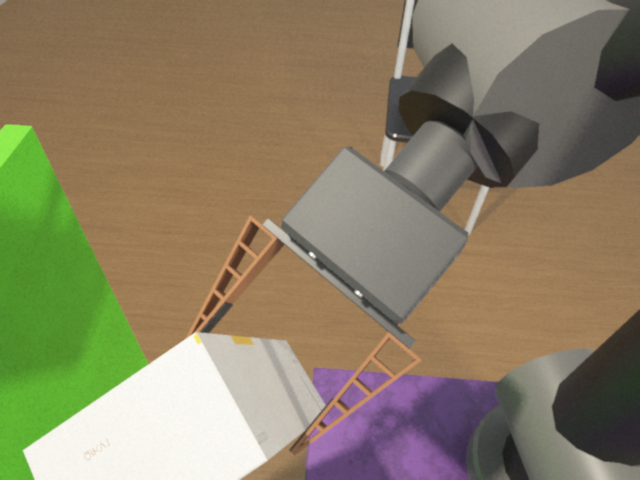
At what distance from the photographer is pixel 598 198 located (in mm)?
2215

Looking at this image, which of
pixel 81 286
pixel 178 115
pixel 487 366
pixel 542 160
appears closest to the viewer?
pixel 542 160

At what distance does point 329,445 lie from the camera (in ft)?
1.789

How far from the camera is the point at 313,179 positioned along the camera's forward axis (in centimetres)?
223.1

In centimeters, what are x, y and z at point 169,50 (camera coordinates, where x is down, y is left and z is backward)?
(-116.3, 92.3, -296.8)

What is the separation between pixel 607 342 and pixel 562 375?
0.076m

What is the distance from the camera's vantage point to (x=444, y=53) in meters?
0.274

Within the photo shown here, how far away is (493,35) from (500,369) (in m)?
1.576

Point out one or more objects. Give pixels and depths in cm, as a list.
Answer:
- box [187,416]: 19.7 cm

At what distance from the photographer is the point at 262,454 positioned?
190 mm

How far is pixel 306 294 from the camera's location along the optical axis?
180.5cm

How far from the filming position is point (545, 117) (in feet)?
0.845

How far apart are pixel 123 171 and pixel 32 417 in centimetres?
199.7

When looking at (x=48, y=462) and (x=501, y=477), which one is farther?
(x=501, y=477)

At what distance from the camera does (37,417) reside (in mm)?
403

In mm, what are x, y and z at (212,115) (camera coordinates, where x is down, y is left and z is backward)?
(-653, 563, -2535)

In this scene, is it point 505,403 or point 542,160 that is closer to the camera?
point 542,160

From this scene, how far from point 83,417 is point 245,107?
253.4cm
